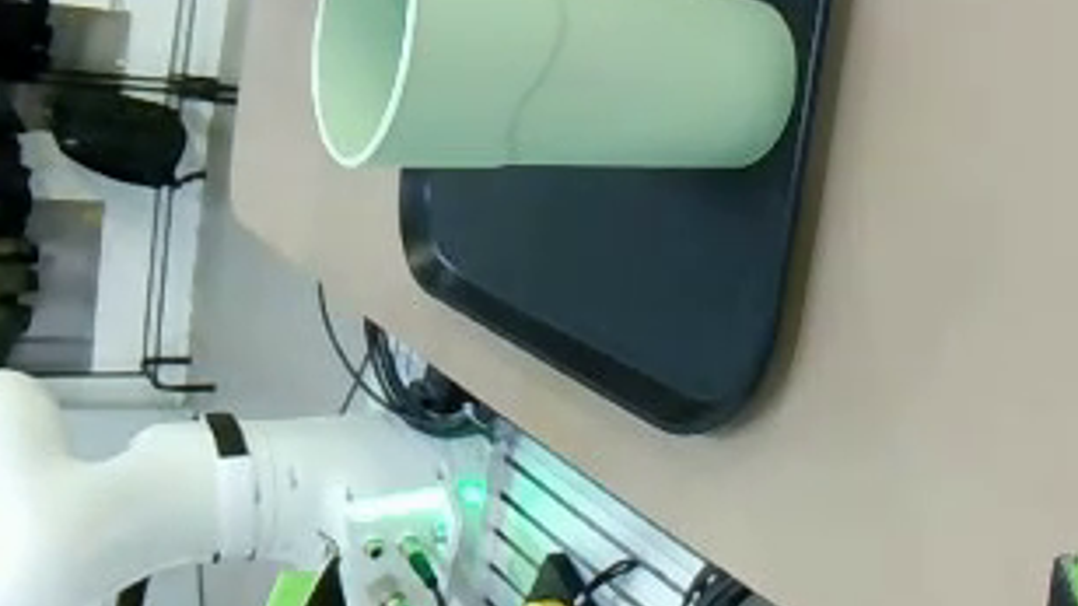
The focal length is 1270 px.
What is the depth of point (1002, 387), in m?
0.382
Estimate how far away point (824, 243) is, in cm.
45.3
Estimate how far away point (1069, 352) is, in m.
0.362
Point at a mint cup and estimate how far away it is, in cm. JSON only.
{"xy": [558, 82], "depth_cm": 40.0}
